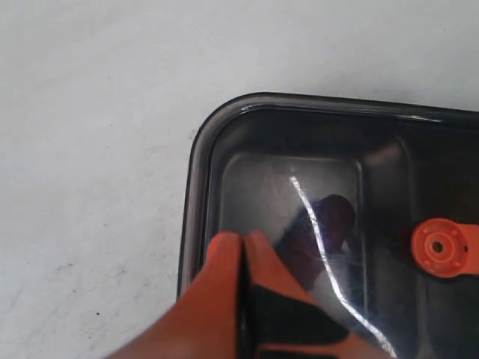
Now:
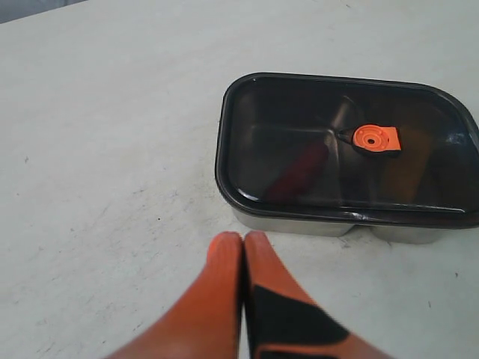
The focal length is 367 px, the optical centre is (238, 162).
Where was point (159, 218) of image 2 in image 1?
[97, 313]
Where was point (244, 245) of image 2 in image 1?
on the gripper
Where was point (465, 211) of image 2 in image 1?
out of view
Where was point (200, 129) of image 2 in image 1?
[161, 153]
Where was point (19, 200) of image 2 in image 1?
out of view
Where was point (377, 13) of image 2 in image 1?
out of view
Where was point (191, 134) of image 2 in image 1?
[146, 161]
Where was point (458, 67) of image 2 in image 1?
out of view
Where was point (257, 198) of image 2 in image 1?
out of view
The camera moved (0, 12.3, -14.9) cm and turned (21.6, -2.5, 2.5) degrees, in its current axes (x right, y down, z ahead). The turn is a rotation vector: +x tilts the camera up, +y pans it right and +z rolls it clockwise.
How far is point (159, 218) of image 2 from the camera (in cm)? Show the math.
Same point in image 1: (97, 313)
Lens distortion: small
With the camera's turn undone = (97, 313) rotated by (-21.6, 2.5, -2.5) degrees = (90, 519)
Parallax in y = 519 − 218 = 301 px
Pixels from centre = 519 − 162 = 357 px
Depth = (focal length × move down − pixels from centre × move ahead) / parallax = (367 × 12.3 − 357 × (-14.9)) / 301 = (4514.1 − (-5319.3)) / 301 = 9833.4 / 301 = 32.7 cm
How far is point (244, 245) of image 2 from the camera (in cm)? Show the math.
Same point in image 1: it moves with the camera, so can't triangulate
Depth by eye ≈ 10.4 cm
